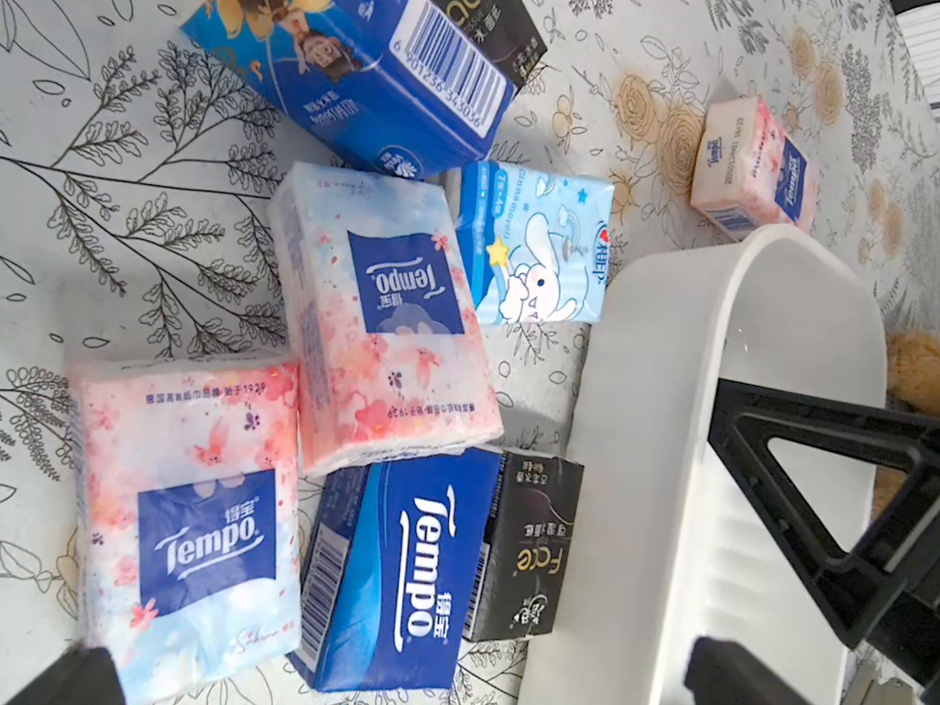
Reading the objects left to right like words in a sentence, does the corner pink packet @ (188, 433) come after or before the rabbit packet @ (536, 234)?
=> before
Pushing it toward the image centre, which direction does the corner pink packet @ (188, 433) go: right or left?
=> right
